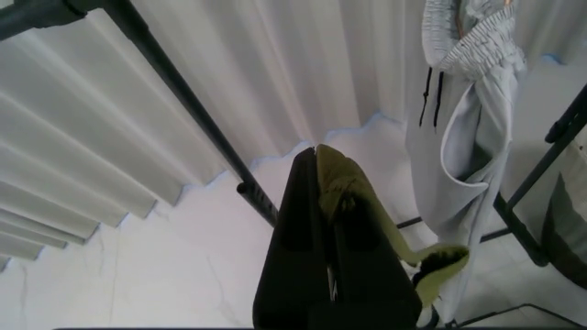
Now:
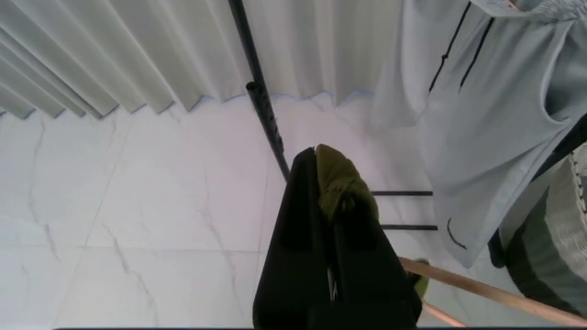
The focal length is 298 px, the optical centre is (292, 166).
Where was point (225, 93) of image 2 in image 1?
[205, 177]
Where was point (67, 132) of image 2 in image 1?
[52, 269]
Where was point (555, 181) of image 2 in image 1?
[566, 168]
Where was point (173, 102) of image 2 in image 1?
[156, 200]
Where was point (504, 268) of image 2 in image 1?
[549, 264]
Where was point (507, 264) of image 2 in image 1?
[550, 259]
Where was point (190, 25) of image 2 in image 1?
[152, 126]
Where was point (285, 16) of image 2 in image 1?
[243, 89]
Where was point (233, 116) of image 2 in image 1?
[220, 196]
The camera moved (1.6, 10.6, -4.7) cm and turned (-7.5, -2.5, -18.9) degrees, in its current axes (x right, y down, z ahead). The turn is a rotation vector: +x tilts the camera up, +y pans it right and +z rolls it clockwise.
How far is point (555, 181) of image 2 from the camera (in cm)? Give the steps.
Match in image 1: (566, 168)
Lens distortion: small
Without the rotation = (566, 168) rotated by (7.5, 2.5, 18.9) degrees = (577, 223)
Shift in y = 223 - 181 = 42 px
Pixels from centre = 223 - 166 = 57 px
Depth = (focal length × move down - pixels from centre × move ahead) / shift = (298 × 10.6 - 57 × (-4.7)) / 42 = (3158.8 - (-267.9)) / 42 = 3426.7 / 42 = 81.6 cm
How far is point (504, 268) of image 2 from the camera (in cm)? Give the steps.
Match in image 1: (549, 264)
Lens distortion: small
Without the rotation = (549, 264) rotated by (7.5, 2.5, 18.9) degrees = (519, 303)
Shift in y = 303 - 268 = 35 px
Pixels from centre = 303 - 166 = 137 px
Depth = (focal length × move down - pixels from centre × move ahead) / shift = (298 × 10.6 - 137 × (-4.7)) / 35 = (3158.8 - (-643.9)) / 35 = 3802.7 / 35 = 108.6 cm
